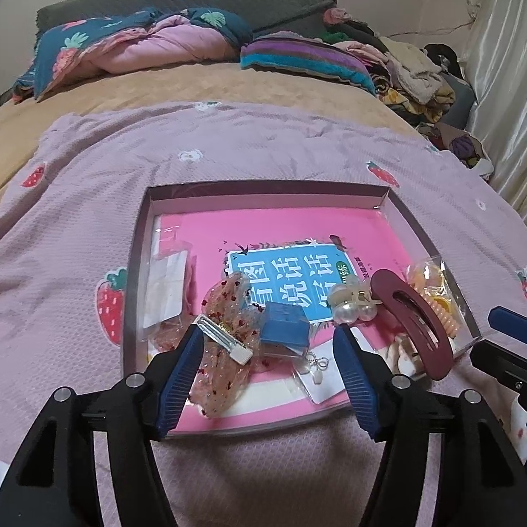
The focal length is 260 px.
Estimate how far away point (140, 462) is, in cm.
4.4
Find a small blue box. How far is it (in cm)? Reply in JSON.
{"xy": [287, 326], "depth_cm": 16.5}
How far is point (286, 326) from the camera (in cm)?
16.5
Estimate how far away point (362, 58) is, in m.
1.10
